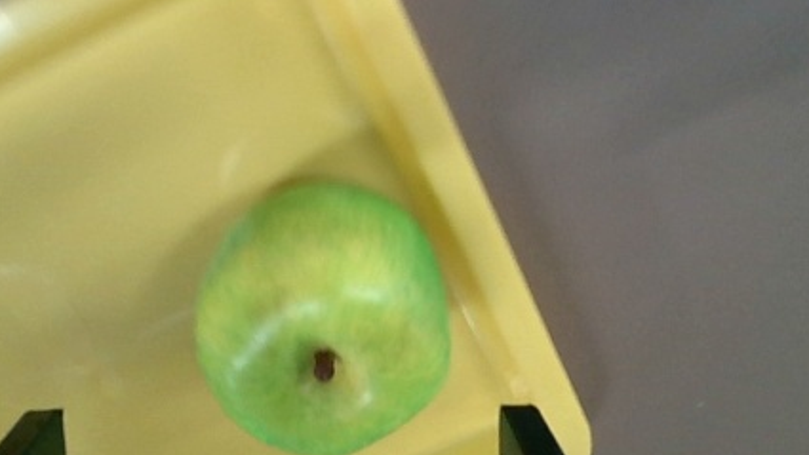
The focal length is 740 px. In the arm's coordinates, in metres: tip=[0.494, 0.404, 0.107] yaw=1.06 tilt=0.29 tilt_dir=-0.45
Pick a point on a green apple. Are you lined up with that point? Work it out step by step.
Green apple: at (320, 303)
Spot straight below the gripper: (289, 273)
Gap right in the picture ≈ 0.010 m
Gap up in the picture ≈ -0.006 m
Picture right, in the arm's axes = (cos(yaw), sin(yaw)) = (cos(1.06), sin(1.06)) = (0.489, 0.872)
Picture up, in the arm's axes = (-sin(yaw), cos(yaw)) = (-0.872, 0.489)
Move = gap right × picture right + gap up × picture up = 0.010 × (0.489, 0.872) + (-0.006) × (-0.872, 0.489) = (0.010, 0.006) m
Target = tip + move = (0.494, 0.404) + (0.010, 0.006) = (0.504, 0.410) m
Distance to move = √(0.010² + 0.006²) = 0.012 m
Lined up (within 0.02 m)? 0.012 < 0.02, so yes
